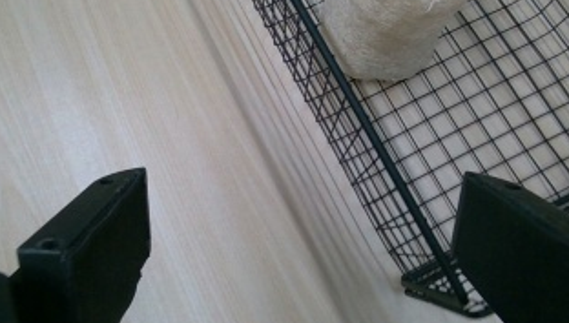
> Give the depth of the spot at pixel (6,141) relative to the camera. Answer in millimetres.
219
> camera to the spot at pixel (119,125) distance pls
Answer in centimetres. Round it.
22
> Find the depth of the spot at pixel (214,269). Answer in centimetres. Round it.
21
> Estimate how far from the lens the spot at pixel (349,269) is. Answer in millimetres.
206
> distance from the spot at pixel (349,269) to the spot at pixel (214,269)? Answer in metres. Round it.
0.07
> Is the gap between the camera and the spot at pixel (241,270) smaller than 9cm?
No.
